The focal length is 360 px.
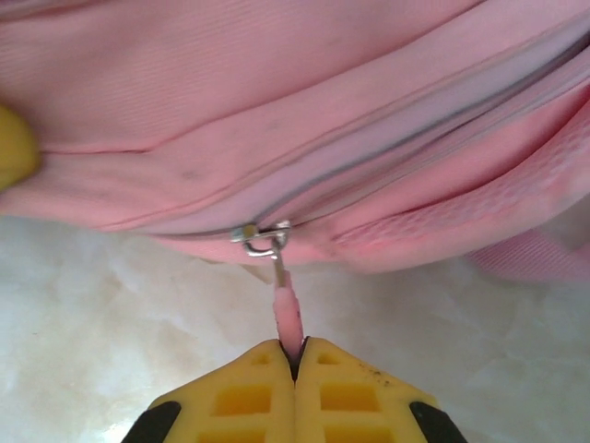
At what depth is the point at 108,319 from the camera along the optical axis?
154 millimetres

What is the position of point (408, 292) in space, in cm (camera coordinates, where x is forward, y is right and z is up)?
(14.4, 4.5, -2.6)

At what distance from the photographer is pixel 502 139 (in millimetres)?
104

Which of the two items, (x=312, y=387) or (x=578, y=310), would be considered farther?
(x=578, y=310)

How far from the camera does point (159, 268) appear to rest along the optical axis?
0.157 metres

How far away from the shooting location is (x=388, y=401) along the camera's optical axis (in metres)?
0.063

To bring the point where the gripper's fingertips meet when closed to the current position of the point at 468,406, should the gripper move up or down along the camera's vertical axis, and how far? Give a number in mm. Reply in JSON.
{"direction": "down", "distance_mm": 32}

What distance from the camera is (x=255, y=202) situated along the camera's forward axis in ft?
0.355

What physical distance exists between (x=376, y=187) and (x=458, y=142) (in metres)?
0.027

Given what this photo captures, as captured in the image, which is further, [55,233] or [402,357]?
[55,233]

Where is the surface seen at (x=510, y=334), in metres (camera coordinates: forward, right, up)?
(0.137, 0.082, -0.041)

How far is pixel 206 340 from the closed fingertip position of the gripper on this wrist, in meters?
0.067

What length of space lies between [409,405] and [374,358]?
82 millimetres

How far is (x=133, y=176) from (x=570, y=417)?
17.2cm

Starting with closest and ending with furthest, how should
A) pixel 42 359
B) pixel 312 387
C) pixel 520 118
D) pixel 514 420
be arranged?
pixel 312 387, pixel 520 118, pixel 514 420, pixel 42 359

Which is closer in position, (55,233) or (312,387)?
(312,387)

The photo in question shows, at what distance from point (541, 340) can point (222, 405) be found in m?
0.126

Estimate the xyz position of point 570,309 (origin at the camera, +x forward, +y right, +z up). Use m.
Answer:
(0.136, 0.105, -0.032)

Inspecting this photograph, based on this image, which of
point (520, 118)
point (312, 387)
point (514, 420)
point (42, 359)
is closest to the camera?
point (312, 387)

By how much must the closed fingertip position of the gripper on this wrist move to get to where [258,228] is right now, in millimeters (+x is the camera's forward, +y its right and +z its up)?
(18, -12, 34)

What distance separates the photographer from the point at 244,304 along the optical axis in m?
0.150

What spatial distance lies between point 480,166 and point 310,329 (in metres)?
0.085

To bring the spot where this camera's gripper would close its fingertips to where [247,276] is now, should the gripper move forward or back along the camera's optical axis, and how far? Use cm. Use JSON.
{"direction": "forward", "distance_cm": 5.9}

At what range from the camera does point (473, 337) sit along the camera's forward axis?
5.43 inches

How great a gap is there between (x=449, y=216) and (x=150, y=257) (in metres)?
0.121

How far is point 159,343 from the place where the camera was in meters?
0.150

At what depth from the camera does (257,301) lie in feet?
0.490
